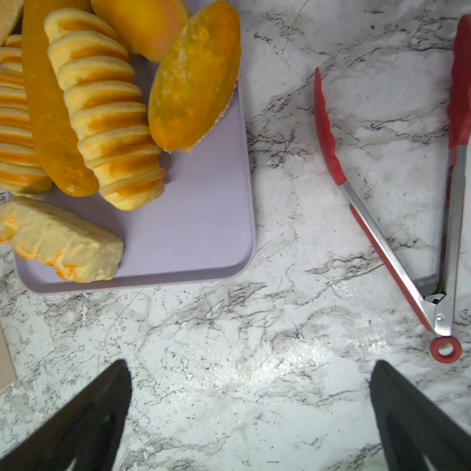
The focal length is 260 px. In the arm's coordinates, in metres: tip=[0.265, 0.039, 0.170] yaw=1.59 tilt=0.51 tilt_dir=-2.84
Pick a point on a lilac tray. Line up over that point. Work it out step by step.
Lilac tray: at (188, 238)
Spot straight below the gripper: (281, 290)
Gap right in the image ≈ -0.093 m
Gap up in the image ≈ 0.047 m
Image right, in the arm's axes = (cos(yaw), sin(yaw)) = (cos(1.59), sin(1.59)) = (-0.019, 1.000)
Image up, in the arm's axes = (-sin(yaw), cos(yaw)) = (-1.000, -0.019)
Move = gap right * image right + gap up * image up = -0.093 * (-0.019, 1.000) + 0.047 * (-1.000, -0.019) = (-0.045, -0.094) m
New position = tip + move = (0.265, 0.039) + (-0.045, -0.094) = (0.220, -0.055) m
Distance to move = sqrt((-0.045)^2 + (-0.094)^2) = 0.104 m
Already lined up (within 0.02 m)? 0.104 >= 0.02, so no
